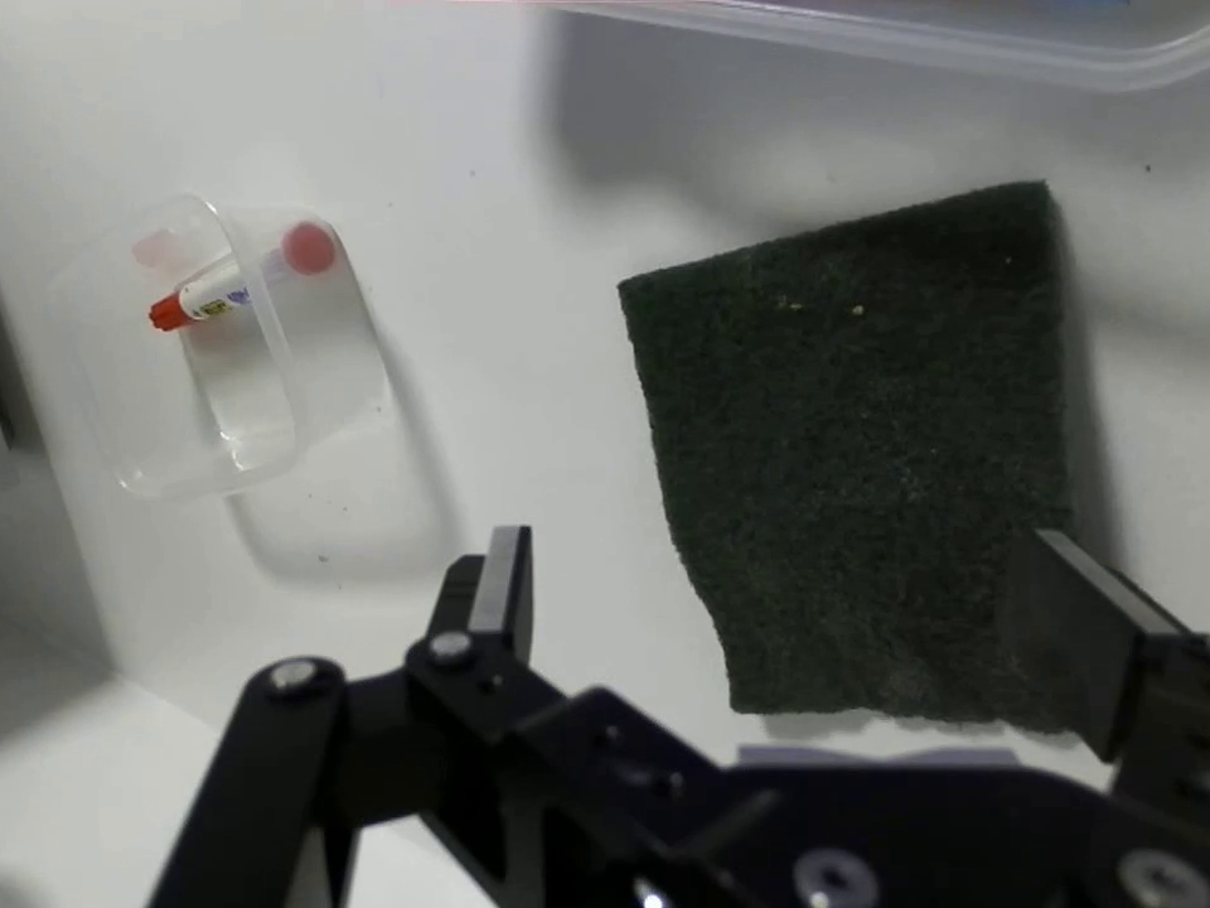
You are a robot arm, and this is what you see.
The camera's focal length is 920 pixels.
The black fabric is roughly 125 millimetres across.
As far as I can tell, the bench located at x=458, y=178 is 316 millimetres from the camera.
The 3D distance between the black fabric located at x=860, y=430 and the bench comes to 164 millimetres.
